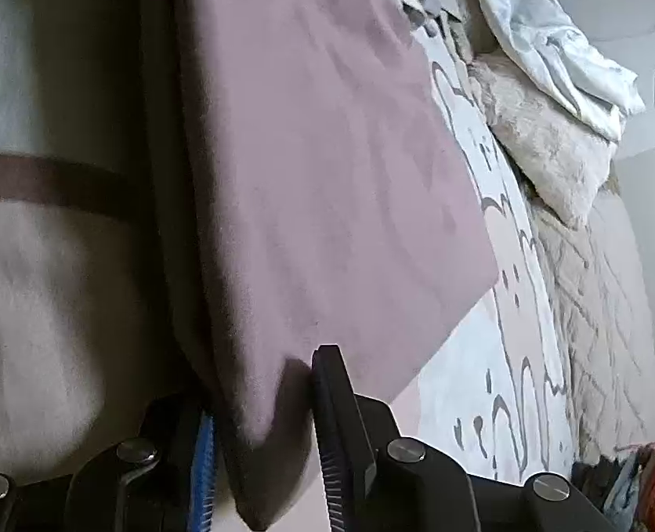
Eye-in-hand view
**For this photo, is the mauve cloth seen at 305,128 or point 228,467 closer to the camera?
[a] point 228,467 [b] the mauve cloth seen at 305,128**
a

**Estimate depth: point 606,287.
[a] 860 mm [b] 421 mm**
a

**How far is point 304,447 from me, looking through this camera?
[a] 355 mm [b] 204 mm [c] 117 mm [d] 67 mm**
c

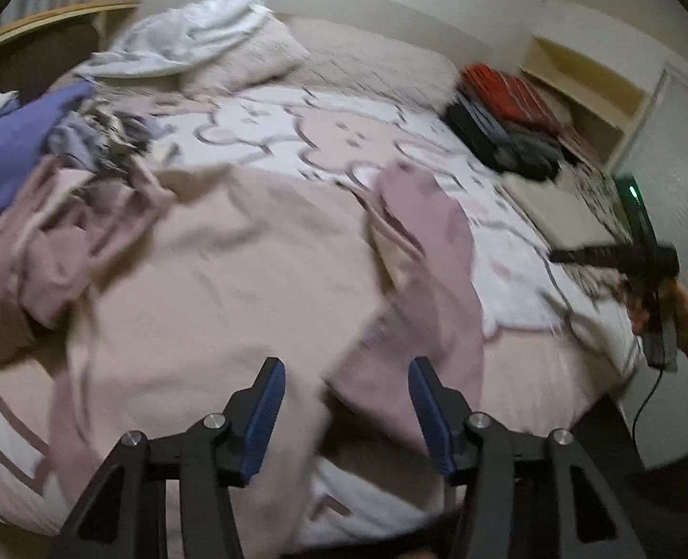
**For this photo, is the pink garment seen at 233,258 or the bed seen at 338,120 closer to the camera?
[a] the bed [b] the pink garment**
b

**Estimate depth: point 378,92.
[a] 1134 mm [b] 489 mm [c] 745 mm**
c

**How far is point 402,147 from me, looking through this camera?
[a] 254 mm [b] 540 mm**
b

